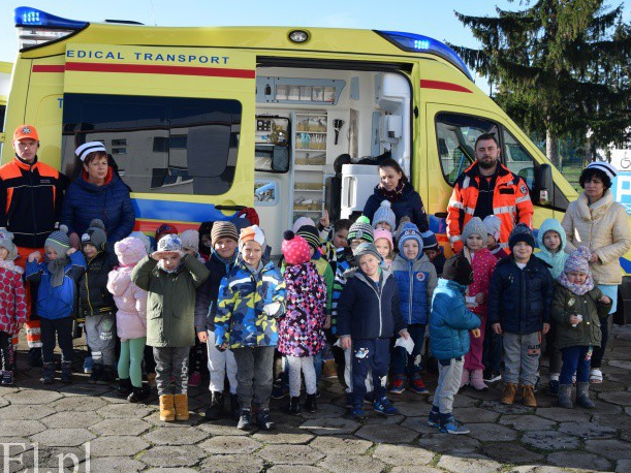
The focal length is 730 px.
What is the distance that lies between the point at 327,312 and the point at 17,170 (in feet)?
8.91

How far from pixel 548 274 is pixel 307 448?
92.7 inches

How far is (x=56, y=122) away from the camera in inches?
242

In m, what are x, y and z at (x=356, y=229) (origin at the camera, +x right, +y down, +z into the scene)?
(0.32, -0.05, 5.64)

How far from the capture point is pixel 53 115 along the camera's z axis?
613 centimetres

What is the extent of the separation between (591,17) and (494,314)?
21.2 m

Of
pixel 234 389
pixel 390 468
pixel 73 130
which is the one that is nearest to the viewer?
pixel 390 468

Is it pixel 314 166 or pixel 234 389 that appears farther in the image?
pixel 314 166

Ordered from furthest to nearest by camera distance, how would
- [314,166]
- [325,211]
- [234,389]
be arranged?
1. [314,166]
2. [325,211]
3. [234,389]

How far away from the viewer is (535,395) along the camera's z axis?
5.89 meters

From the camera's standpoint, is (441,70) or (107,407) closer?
(107,407)

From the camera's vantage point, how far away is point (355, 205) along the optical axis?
6.91 metres

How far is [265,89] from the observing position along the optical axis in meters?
8.55

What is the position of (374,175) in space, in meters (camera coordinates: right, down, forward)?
(0.56, -0.58, 6.90)

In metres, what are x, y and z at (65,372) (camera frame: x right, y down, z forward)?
(-2.00, 1.09, 5.81)

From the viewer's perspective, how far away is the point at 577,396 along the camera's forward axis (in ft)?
18.6

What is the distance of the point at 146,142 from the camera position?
20.2ft

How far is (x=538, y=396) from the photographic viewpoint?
586cm

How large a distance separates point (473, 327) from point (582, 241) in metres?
1.63

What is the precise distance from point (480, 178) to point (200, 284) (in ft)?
8.76

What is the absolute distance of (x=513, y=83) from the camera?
24346 mm

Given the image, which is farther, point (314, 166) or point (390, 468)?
point (314, 166)

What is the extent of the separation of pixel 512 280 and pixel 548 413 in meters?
1.01
